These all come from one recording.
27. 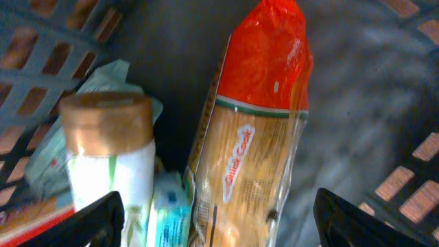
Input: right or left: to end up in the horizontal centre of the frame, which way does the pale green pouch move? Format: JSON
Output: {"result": "right"}
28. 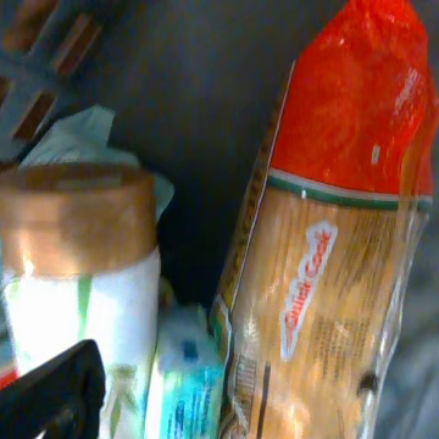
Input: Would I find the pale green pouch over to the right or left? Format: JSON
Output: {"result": "left"}
